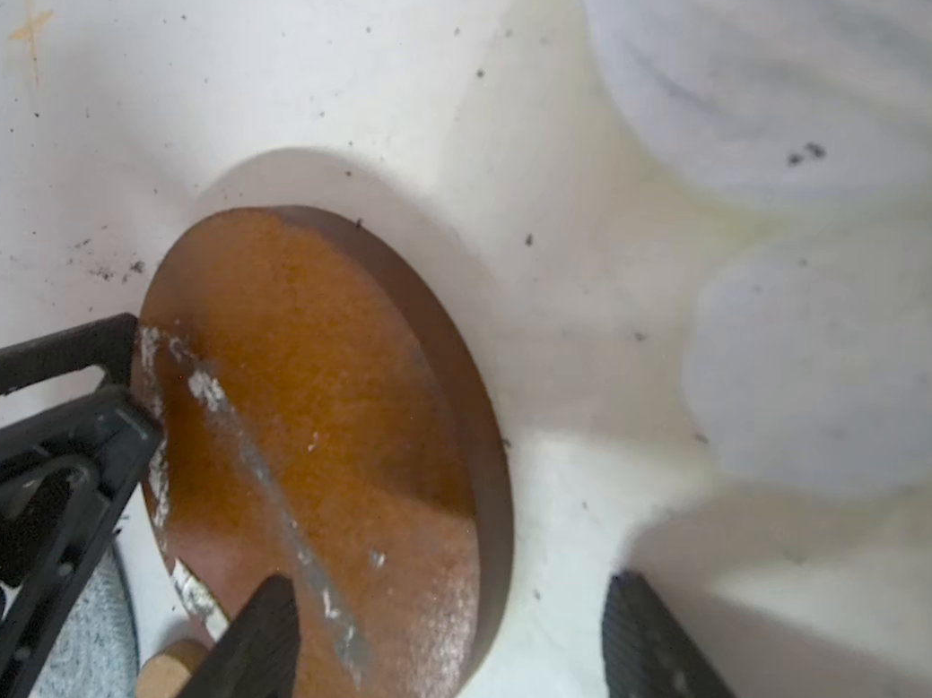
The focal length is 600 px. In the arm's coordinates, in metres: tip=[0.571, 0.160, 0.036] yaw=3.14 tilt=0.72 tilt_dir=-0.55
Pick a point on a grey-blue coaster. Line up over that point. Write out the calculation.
Grey-blue coaster: pixel (87, 678)
Going straight down, the gripper lands at: (467, 587)
Error right in the picture ≈ -0.166 m
Error up in the picture ≈ -0.098 m
Picture right, in the arm's axes = (cos(yaw), sin(yaw)) = (cos(3.14), sin(3.14)) = (-1.000, 0.002)
Picture up, in the arm's axes = (-sin(yaw), cos(yaw)) = (-0.002, -1.000)
Move = error right × picture right + error up × picture up = -0.166 × (-1.000, 0.002) + (-0.098) × (-0.002, -1.000) = (0.166, 0.098) m
Goal = tip + move = (0.571, 0.160) + (0.166, 0.098) = (0.737, 0.258) m
Distance to move = √(0.166² + 0.098²) = 0.193 m
Lined up before the move (within 0.02 m)? 0.193 ≥ 0.02, so no
